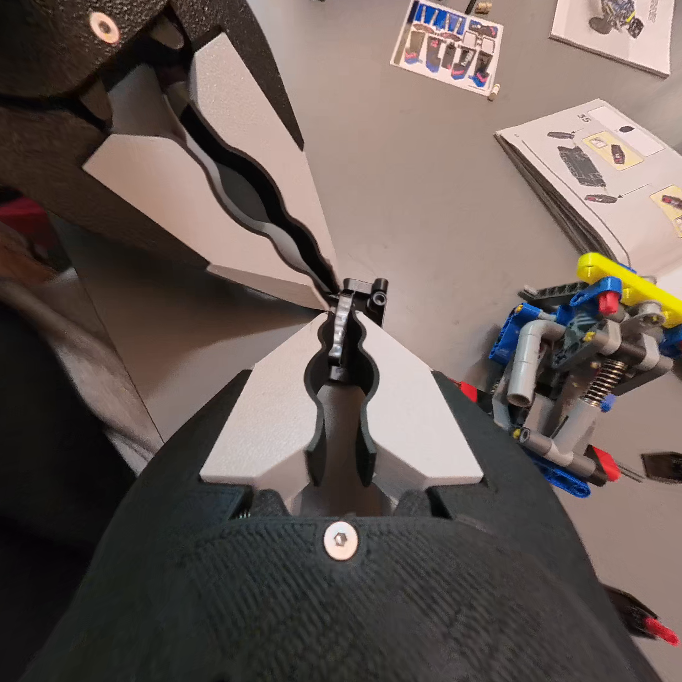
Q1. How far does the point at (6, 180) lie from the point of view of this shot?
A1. approximately 2.8 in

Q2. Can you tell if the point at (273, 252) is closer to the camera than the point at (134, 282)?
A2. yes

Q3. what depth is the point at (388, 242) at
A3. approximately 6.8 in

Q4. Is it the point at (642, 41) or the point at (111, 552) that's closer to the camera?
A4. the point at (111, 552)

